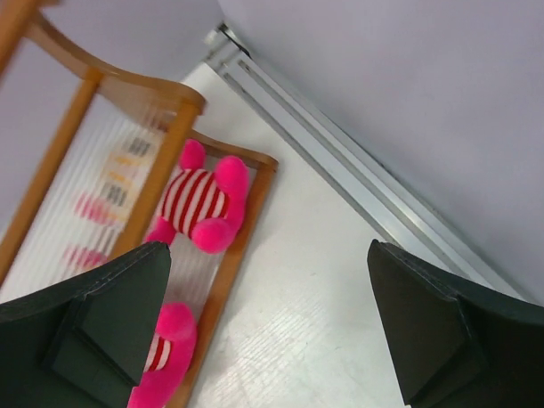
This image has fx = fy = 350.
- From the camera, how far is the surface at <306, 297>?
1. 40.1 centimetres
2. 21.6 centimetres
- 1
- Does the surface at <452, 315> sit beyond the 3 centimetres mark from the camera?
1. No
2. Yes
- 2
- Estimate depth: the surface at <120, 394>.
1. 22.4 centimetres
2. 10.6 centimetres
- 2
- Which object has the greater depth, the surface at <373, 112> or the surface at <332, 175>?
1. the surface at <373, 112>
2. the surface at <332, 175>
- 2
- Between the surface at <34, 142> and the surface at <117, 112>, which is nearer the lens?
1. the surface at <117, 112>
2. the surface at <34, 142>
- 1
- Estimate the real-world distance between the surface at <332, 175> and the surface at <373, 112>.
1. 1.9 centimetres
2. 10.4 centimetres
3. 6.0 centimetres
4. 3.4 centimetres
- 2
